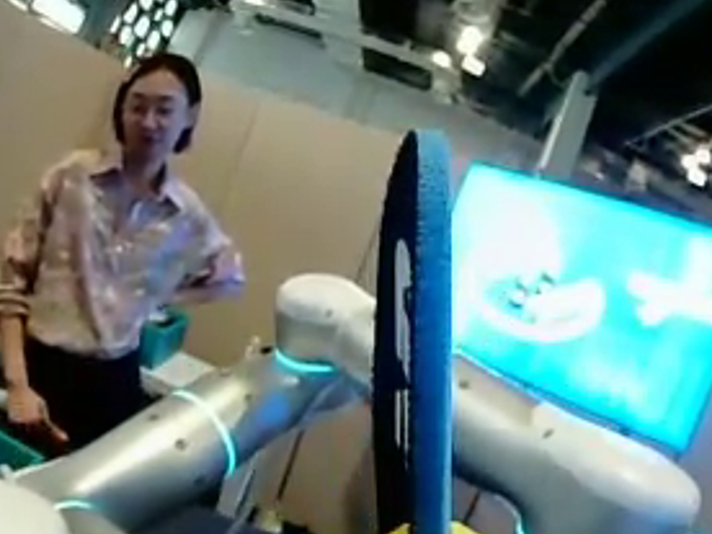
Does the spot at <643, 346> or the spot at <558, 156> sit farther from the camera?
A: the spot at <558, 156>
B: the spot at <643, 346>
A: the spot at <558, 156>
Does the spot at <328, 215> or the spot at <274, 68> sit farther from the camera?
A: the spot at <328, 215>
B: the spot at <274, 68>
B: the spot at <274, 68>
Does the spot at <705, 135> or the spot at <65, 308> sit farther from the camera?
A: the spot at <705, 135>
B: the spot at <65, 308>
A: the spot at <705, 135>
how far is it the spot at <274, 68> to the spot at <328, 215>
A: 3.27 m
B: 6.81 m
B: 6.81 m
depth from camera for the spot at <566, 99>
A: 10.76 m
B: 27.15 m
C: 17.09 m
D: 6.77 m
D: 6.77 m
Estimate, in the real 3D scene, the distance from the spot at <566, 99> to the spot at <705, 135>.
A: 1.07 m
B: 2.05 m
B: 2.05 m
Report the point-to-point distance between the spot at <643, 346> and the spot at <558, 156>.
A: 6.00 m
B: 2.76 m
A: 6.00 m
